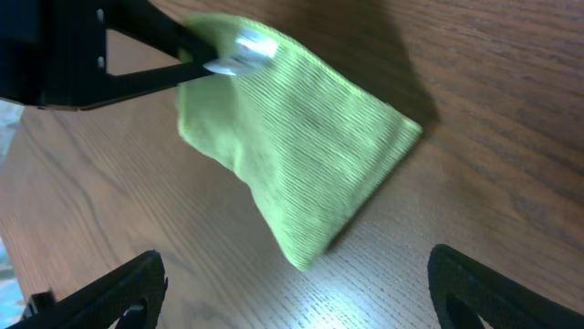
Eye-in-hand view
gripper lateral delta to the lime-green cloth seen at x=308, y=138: 0.011 m to the right
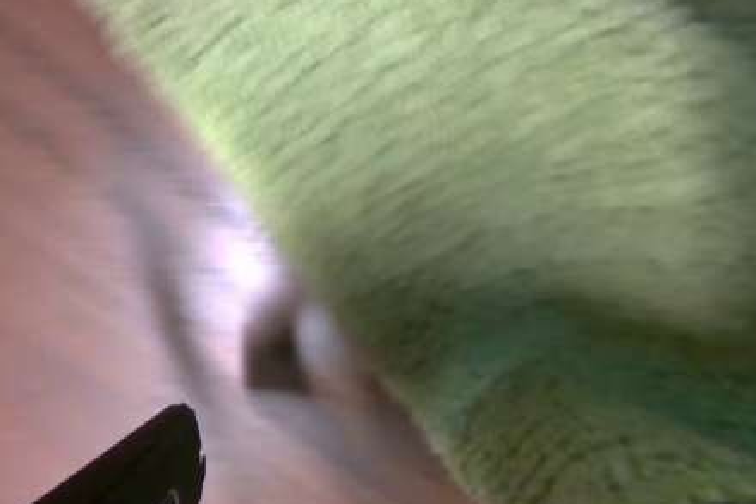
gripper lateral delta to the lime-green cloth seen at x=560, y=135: 0.031 m to the right
